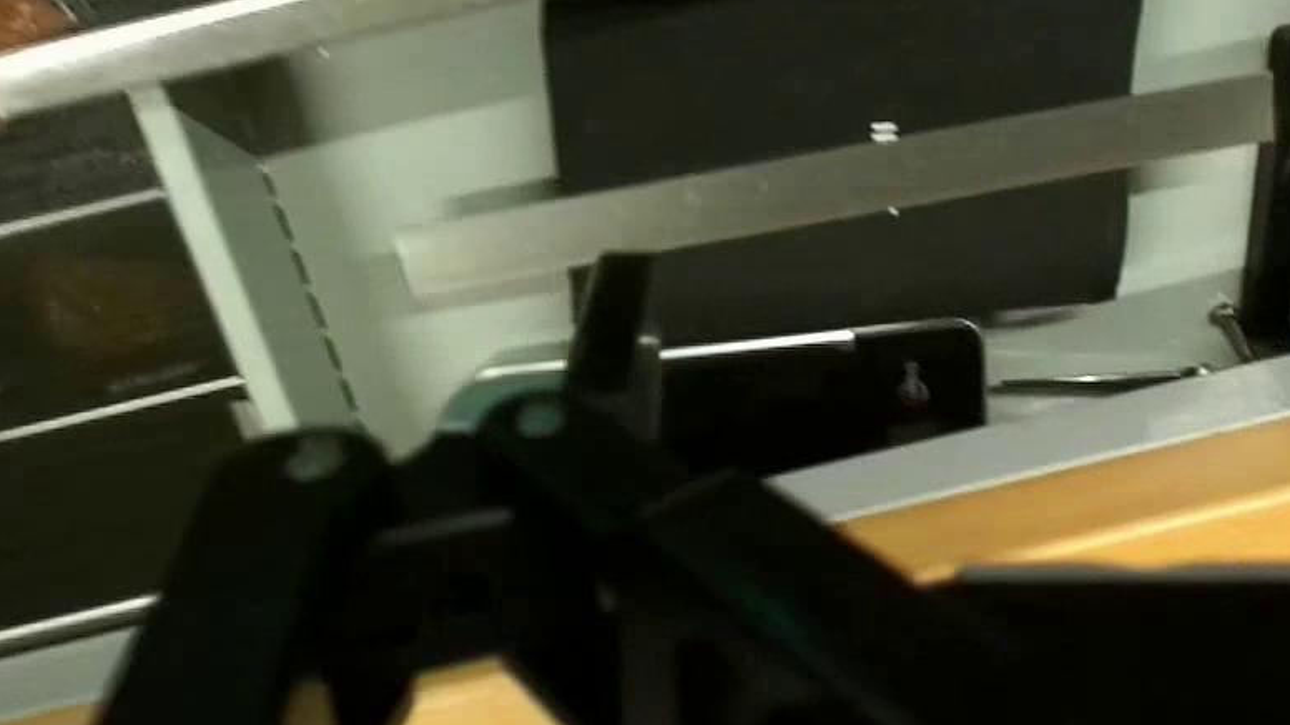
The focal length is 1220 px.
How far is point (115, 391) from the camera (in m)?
0.661
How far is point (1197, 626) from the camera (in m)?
0.090
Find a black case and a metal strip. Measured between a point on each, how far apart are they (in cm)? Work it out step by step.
Black case: at (851, 55), depth ≈ 45.7 cm
Metal strip: at (735, 208), depth ≈ 46.8 cm
Offset in the image plane ≈ 7.2 cm
Depth offset = 46.8 − 45.7 = 1.1 cm
Straight-line distance = √(offset in the image plane² + depth offset²) = √(7.2² + 1.1²) = 7.3 cm
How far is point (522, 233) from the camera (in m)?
0.452
